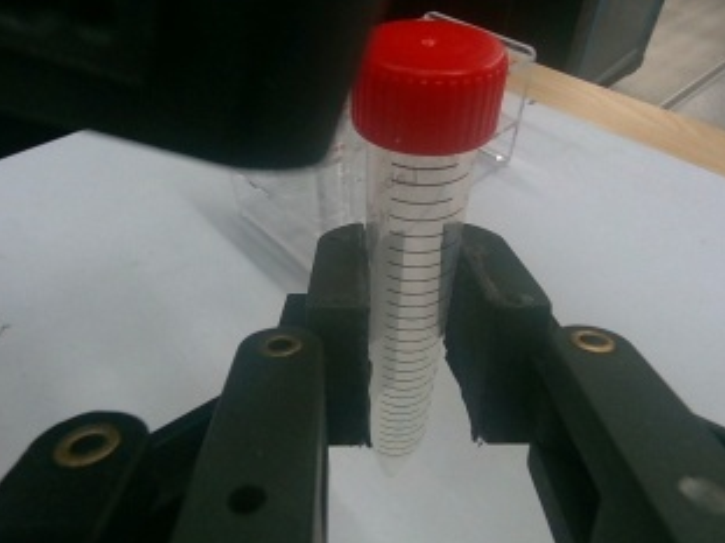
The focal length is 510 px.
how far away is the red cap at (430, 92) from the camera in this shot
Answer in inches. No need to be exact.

2 in

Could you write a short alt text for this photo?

A robotic gripper holds a clear, capped tube with a tapered tip above a white surface.

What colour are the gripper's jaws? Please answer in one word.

Black

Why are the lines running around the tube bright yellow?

The lines on the tube aren't yellow; they are dark.

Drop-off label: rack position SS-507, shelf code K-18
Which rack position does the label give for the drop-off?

SS-507

